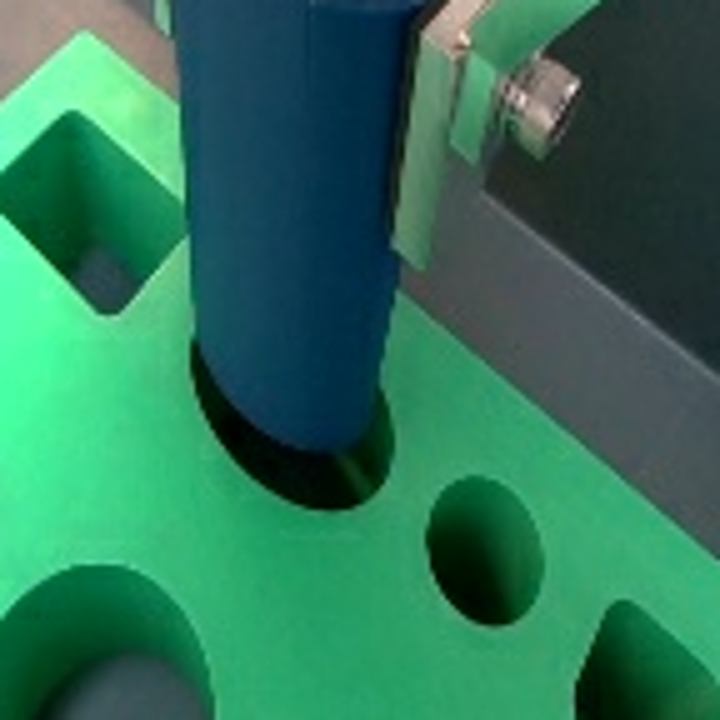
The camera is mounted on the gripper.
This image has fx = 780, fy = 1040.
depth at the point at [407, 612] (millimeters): 181
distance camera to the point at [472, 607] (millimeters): 227
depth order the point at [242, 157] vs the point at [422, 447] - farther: point at [422, 447]
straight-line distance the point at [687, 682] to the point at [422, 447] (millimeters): 70
